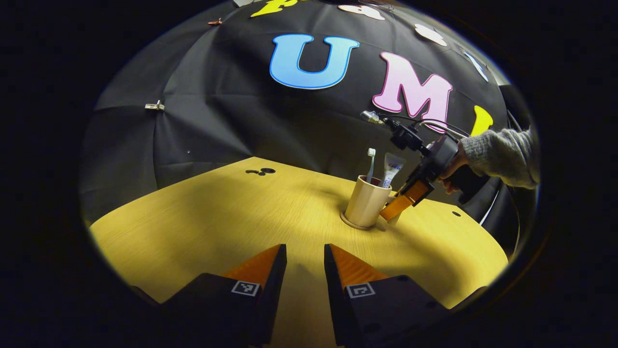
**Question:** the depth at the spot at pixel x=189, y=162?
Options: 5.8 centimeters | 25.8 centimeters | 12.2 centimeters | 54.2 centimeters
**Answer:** 54.2 centimeters

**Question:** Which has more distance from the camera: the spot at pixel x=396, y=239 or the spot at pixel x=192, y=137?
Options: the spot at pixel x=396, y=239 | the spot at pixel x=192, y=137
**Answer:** the spot at pixel x=192, y=137

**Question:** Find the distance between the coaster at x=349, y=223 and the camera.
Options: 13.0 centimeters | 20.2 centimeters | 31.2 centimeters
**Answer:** 31.2 centimeters

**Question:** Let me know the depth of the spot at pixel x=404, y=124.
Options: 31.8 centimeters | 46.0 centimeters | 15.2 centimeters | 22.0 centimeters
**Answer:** 46.0 centimeters

